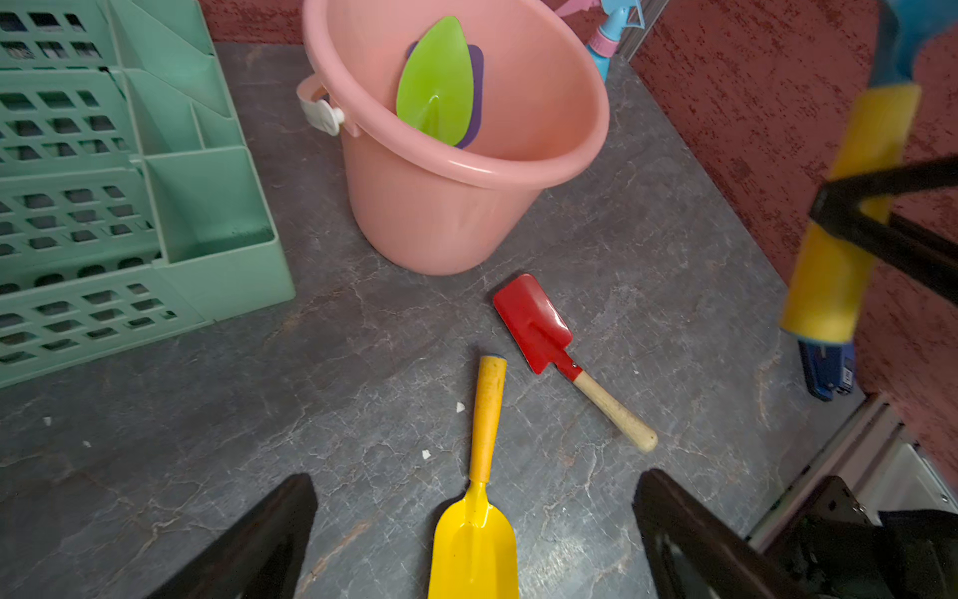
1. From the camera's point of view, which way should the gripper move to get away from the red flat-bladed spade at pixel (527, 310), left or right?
Left.
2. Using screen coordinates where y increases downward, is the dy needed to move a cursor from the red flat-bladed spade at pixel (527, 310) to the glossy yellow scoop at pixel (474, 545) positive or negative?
Positive.
